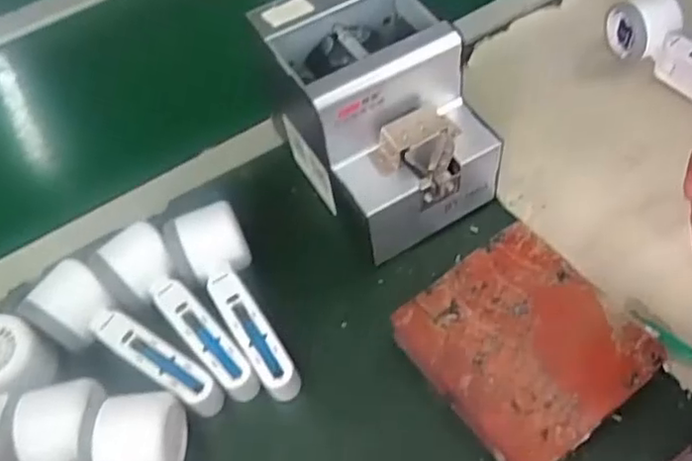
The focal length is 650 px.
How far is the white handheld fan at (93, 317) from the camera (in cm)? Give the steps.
Edge pixels: (47, 272), (210, 416)
True size ~ 15.9 cm
Size in pixels = sqrt((210 - 47)**2 + (416 - 272)**2) = 217 px
Distance = focal length * true size / size in pixels = 650 * 15.9 / 217 = 47.6 cm
